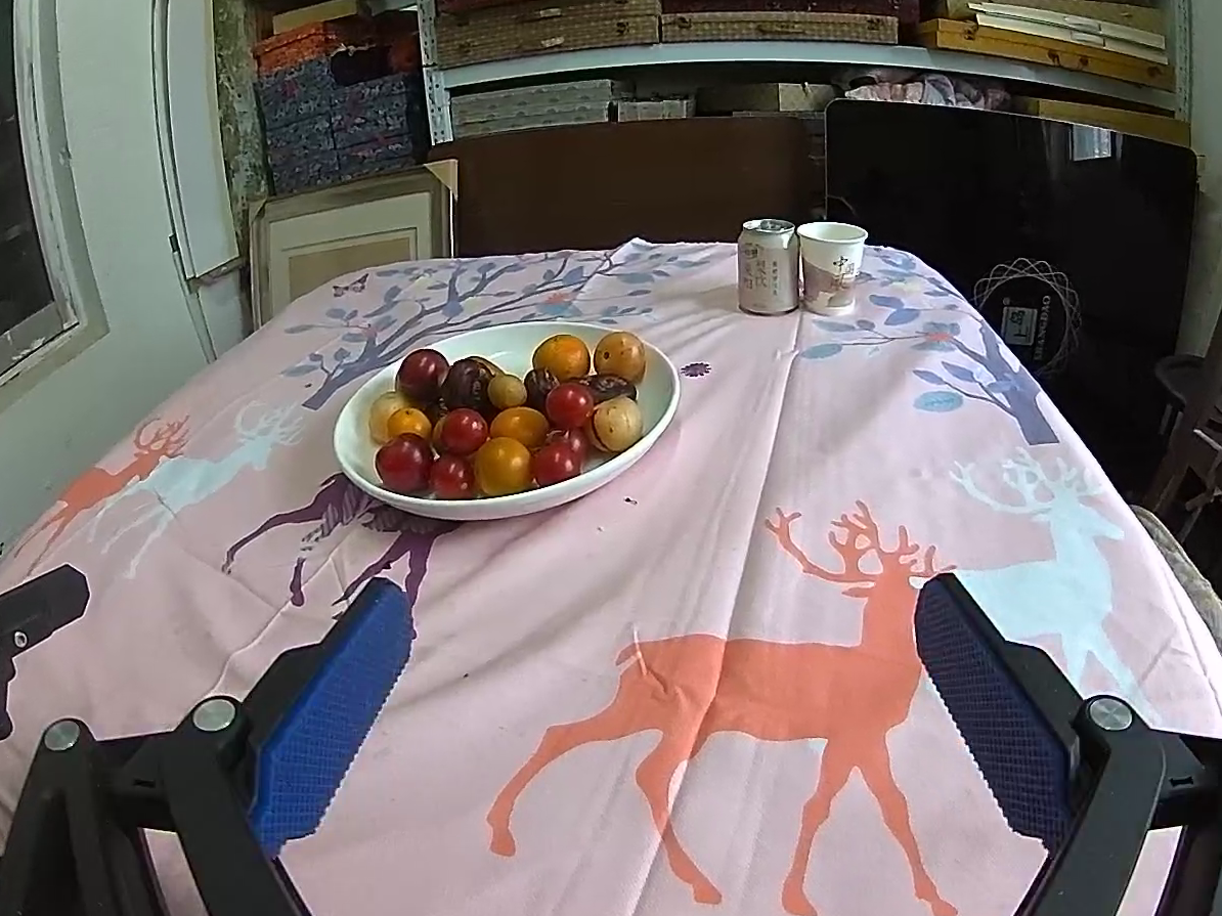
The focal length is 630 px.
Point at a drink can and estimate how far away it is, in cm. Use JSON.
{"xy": [766, 245], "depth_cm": 61.5}
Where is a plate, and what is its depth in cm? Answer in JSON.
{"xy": [658, 411], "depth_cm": 43.7}
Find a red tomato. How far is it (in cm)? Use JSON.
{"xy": [567, 402], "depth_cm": 39.7}
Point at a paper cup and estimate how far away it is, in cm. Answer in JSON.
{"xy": [828, 250], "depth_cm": 59.7}
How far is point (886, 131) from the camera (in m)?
1.177
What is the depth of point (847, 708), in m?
0.242
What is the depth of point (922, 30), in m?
1.159
